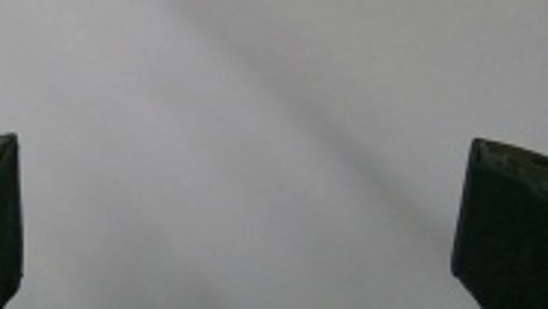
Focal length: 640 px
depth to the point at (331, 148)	18 cm
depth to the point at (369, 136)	18 cm
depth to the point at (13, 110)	17 cm
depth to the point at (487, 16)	21 cm
